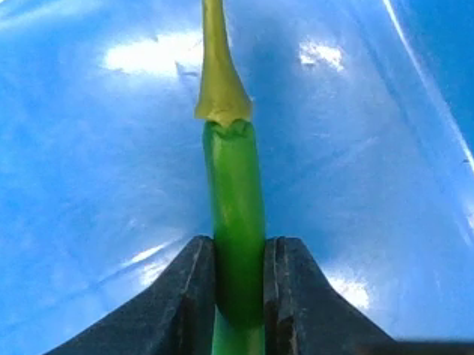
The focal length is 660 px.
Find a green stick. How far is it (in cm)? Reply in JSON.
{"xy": [235, 182], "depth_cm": 12.9}
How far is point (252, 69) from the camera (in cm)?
18.9
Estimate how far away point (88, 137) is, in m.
0.192
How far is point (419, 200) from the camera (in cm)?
19.6
